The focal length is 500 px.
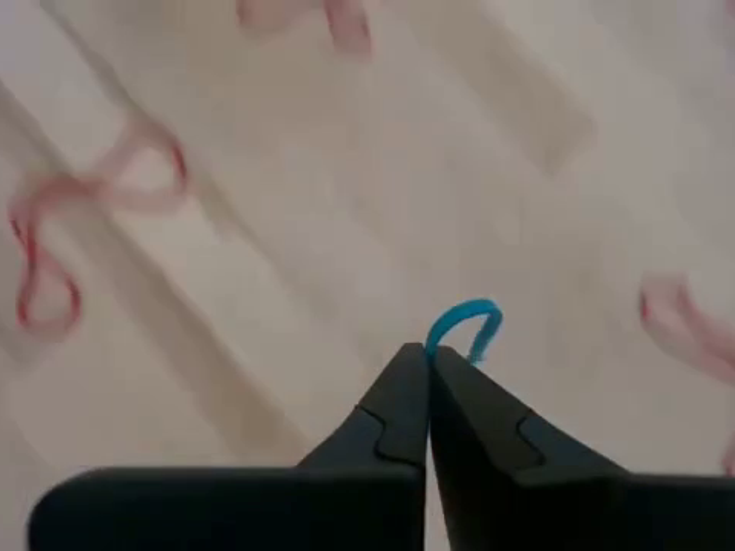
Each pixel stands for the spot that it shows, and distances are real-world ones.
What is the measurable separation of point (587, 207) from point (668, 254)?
0.050m

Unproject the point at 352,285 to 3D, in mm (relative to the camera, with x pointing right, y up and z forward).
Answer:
(-7, -5, 251)

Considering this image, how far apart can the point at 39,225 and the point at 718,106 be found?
37.8 cm

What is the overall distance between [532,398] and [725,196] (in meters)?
0.162

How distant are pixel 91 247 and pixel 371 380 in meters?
0.153

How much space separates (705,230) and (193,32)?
302 millimetres

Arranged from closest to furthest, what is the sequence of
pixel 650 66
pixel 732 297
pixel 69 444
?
pixel 69 444 < pixel 732 297 < pixel 650 66

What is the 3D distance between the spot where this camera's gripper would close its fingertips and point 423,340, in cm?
13.6

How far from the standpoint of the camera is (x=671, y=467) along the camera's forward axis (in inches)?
9.32

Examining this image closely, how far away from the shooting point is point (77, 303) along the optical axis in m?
0.243

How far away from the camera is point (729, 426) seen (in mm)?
242

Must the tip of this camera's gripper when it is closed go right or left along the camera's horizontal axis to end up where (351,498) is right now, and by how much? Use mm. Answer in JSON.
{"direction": "left", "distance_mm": 16}

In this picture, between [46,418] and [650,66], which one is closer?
[46,418]

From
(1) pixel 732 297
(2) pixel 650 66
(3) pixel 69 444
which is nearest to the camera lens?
(3) pixel 69 444

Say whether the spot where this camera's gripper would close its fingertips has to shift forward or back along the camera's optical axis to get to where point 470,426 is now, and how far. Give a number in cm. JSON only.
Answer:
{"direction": "back", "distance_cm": 3.8}

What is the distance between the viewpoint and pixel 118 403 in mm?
234

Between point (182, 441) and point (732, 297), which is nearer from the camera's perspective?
point (182, 441)

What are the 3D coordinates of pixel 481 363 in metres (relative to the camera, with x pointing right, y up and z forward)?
(0.057, -0.044, 0.245)

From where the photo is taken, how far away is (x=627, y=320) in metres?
0.252

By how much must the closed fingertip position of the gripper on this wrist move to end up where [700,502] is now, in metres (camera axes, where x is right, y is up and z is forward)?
(0.009, 0.003, -0.074)

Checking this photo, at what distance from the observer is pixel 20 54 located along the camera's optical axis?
0.885 ft

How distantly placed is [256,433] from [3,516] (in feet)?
0.373

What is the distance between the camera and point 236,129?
266 mm

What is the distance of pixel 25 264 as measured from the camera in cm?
24.6

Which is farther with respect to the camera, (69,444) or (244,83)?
(244,83)

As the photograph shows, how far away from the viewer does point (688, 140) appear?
0.905 ft

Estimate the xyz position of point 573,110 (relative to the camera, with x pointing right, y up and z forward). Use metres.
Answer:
(0.117, 0.093, 0.277)
